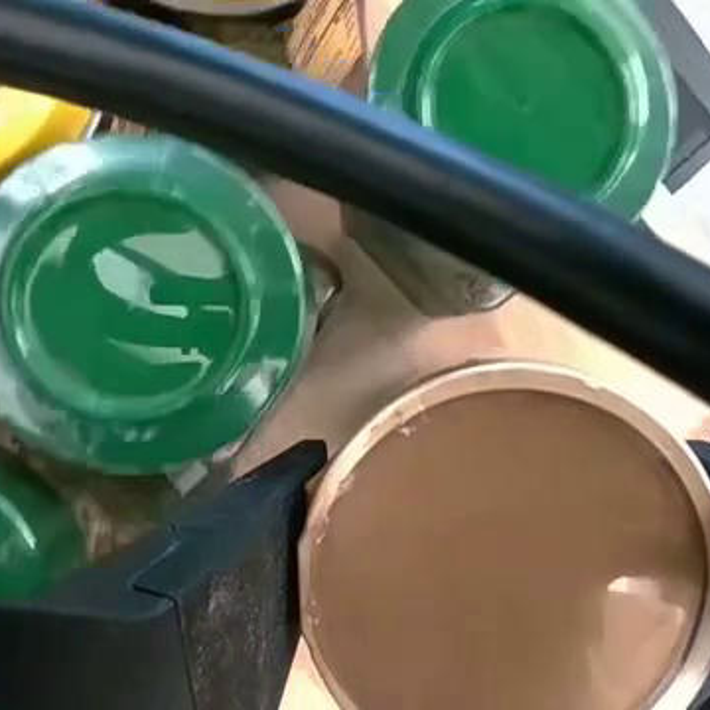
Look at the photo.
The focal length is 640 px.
Query: Distance between end-effector fingertips and the tan-lidded jar located at (513,533)? Give it in meters.
Result: 0.024
